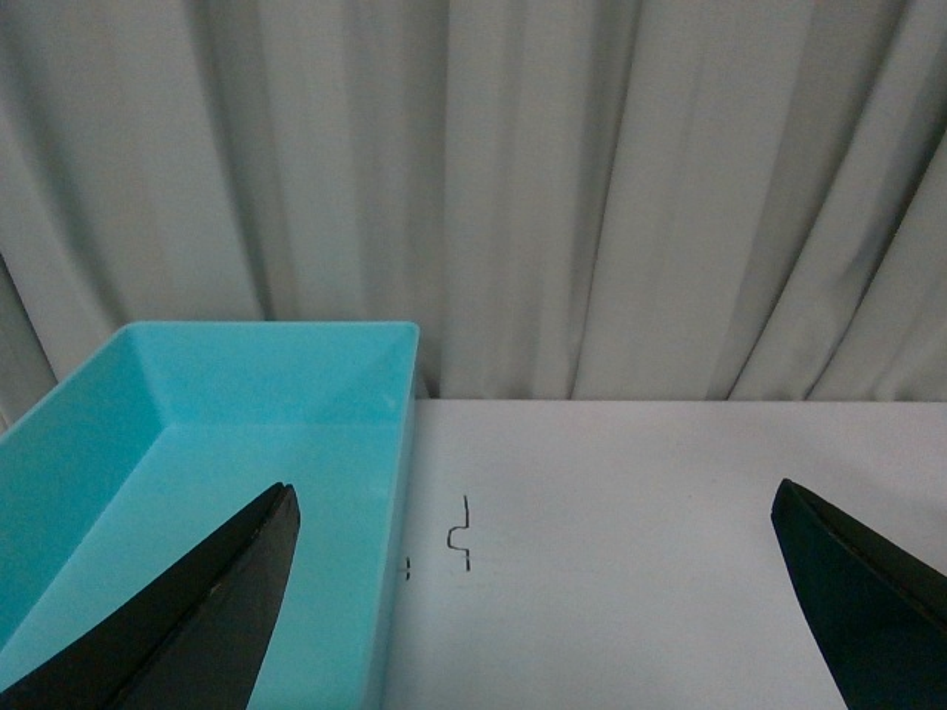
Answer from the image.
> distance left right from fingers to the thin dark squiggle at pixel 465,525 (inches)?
left by 0.6 inches
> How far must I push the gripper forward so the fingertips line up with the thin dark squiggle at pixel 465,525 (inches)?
9.3 inches
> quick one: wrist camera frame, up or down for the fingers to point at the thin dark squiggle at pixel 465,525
down
